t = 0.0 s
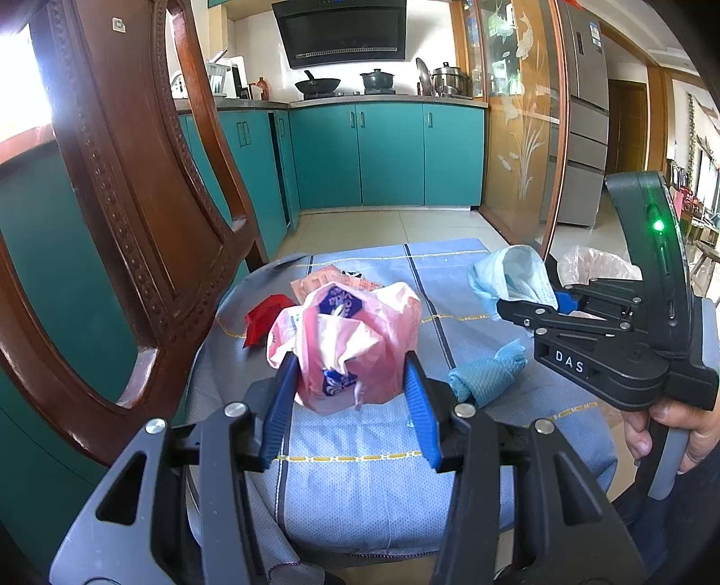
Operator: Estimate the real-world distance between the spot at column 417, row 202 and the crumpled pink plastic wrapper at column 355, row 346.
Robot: 185.9 centimeters
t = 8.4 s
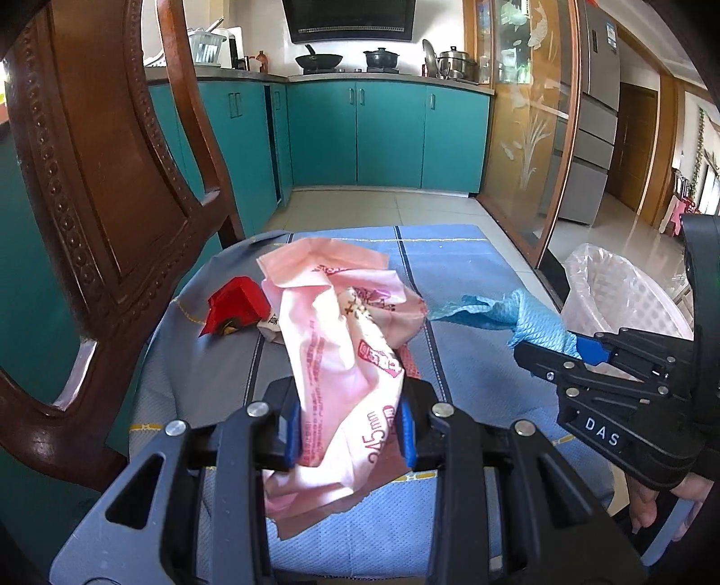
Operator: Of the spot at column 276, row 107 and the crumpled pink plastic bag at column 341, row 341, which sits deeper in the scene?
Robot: The spot at column 276, row 107
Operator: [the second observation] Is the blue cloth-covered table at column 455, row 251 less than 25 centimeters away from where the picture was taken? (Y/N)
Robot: N
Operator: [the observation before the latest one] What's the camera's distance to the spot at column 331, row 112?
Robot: 146.6 centimeters
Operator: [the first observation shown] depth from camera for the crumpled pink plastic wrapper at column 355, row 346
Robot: 11.0 centimeters
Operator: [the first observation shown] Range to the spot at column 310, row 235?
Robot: 160.1 centimeters
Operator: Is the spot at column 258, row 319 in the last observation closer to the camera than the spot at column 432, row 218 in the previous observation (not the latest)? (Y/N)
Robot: Y
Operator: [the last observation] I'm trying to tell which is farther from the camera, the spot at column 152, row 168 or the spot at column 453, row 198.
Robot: The spot at column 453, row 198
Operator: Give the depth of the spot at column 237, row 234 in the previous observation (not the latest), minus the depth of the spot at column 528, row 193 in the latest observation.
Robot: -73.9 centimeters
